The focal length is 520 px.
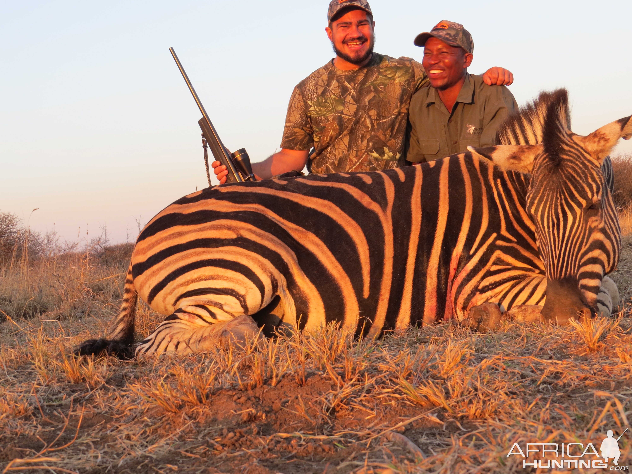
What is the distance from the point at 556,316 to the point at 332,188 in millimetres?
1614

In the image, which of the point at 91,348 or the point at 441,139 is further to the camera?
the point at 441,139

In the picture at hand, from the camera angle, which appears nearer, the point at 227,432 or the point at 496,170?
the point at 227,432

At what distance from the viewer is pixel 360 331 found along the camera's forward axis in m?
3.44

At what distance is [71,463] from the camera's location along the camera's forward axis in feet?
5.74

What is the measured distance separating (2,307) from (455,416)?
17.4ft

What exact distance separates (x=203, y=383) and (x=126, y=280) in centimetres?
175

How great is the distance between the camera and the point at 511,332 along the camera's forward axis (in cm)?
308

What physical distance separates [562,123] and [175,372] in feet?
8.86

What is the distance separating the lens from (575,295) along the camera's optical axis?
9.84 feet

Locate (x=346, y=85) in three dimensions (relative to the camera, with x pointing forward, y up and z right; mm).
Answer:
(6012, 1738, 352)

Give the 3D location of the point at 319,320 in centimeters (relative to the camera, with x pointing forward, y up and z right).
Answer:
(335, -53, 2)

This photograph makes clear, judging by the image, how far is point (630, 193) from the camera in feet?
46.8

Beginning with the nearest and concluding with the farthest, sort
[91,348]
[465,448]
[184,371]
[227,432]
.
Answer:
1. [465,448]
2. [227,432]
3. [184,371]
4. [91,348]

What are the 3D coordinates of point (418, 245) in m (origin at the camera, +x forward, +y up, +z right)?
(3.51, -0.06, 0.68)

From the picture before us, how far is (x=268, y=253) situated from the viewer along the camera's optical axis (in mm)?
3242

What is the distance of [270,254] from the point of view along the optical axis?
10.6ft

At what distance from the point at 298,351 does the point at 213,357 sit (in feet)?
1.69

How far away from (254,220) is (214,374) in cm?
132

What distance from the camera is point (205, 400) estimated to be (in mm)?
2086

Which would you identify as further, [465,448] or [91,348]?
[91,348]

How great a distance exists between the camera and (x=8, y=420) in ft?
6.88

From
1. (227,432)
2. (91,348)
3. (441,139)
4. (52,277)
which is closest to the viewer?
(227,432)
